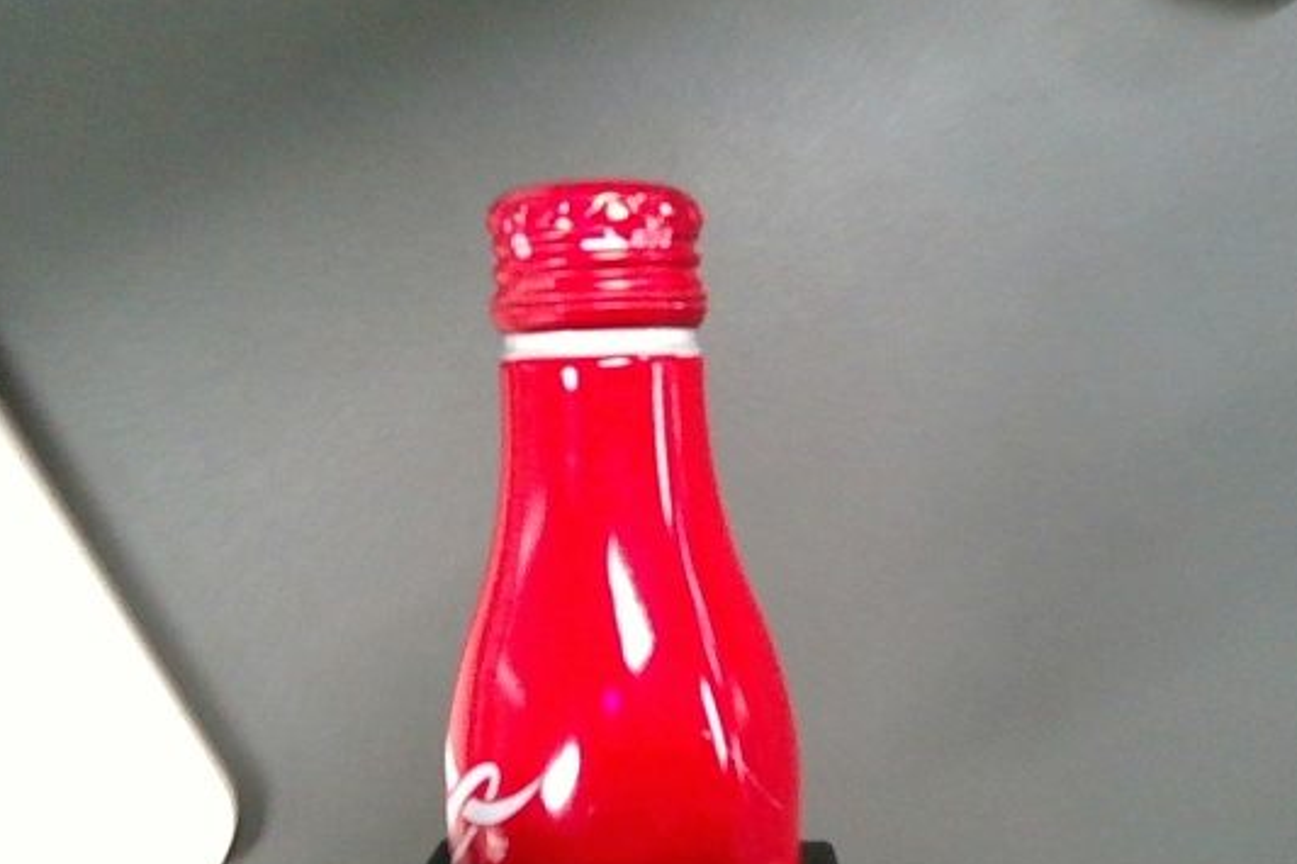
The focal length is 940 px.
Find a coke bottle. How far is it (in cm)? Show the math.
Location: (619, 748)
Edges: (461, 664), (777, 664)
Size in pixels = 777 - 461 = 316 px
Physical size ≈ 4.4 cm
Depth = focal length * physical size / size in pixels = 940 * 4.4 / 316 = 13.1 cm
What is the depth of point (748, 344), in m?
0.370
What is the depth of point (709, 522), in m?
0.128
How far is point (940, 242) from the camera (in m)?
0.368
